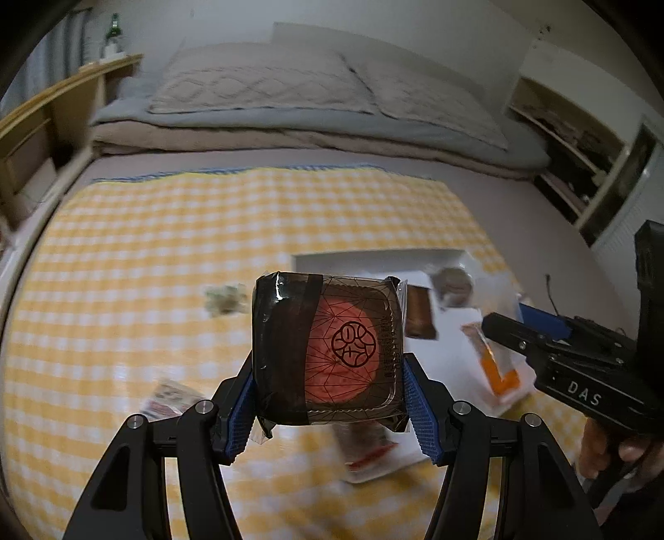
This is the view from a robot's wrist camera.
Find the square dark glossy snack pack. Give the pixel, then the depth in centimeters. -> 327,349, 9 cm
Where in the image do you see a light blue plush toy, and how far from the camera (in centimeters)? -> No light blue plush toy in view
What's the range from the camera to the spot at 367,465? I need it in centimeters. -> 22 cm
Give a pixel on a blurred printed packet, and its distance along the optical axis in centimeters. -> 170,398, 23 cm
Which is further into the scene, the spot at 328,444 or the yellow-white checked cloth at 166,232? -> The yellow-white checked cloth at 166,232
